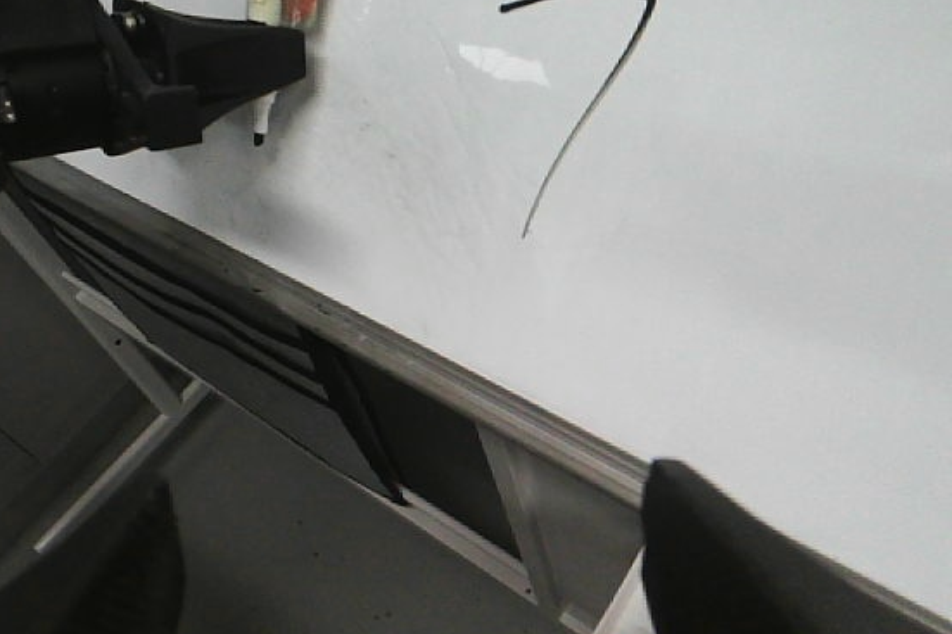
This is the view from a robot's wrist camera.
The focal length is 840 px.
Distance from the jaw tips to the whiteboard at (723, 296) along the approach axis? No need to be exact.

0.18 meters.

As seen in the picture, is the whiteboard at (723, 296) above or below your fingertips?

Above.

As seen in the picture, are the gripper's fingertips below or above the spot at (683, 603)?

Above.

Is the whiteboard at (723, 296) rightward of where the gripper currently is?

Yep.

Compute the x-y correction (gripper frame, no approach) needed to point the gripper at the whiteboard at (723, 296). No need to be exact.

Right: 0.11 meters, down: 0.03 meters.

